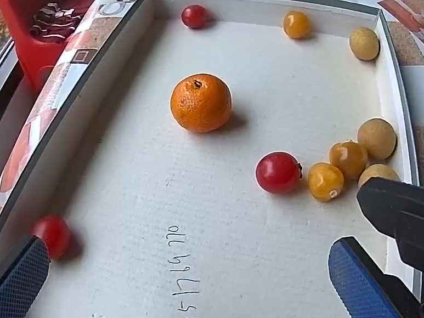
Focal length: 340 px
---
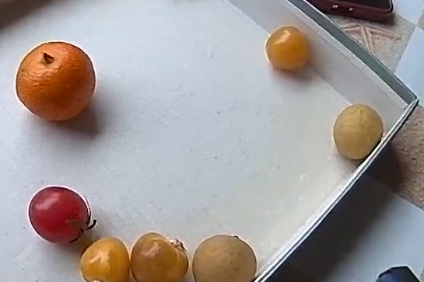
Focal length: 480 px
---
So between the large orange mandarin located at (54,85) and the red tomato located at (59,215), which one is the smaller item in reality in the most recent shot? the red tomato
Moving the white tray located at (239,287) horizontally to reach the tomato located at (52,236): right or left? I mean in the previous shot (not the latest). left
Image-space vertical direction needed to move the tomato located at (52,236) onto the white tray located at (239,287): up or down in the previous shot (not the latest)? down
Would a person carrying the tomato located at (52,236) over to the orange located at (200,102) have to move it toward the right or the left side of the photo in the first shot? right
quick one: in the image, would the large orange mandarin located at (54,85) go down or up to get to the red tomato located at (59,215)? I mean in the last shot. down
